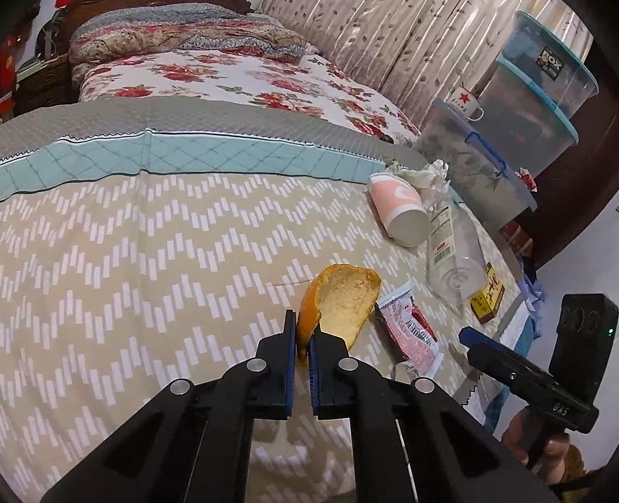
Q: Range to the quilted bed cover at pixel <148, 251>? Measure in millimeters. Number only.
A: 137
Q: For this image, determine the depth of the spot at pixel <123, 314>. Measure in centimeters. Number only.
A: 10.7
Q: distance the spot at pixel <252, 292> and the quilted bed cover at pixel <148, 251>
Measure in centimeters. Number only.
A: 7.7
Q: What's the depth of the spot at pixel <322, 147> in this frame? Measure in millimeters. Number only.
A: 356
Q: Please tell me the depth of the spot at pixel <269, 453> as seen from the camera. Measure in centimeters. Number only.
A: 9.8
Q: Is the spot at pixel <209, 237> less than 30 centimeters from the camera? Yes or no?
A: Yes
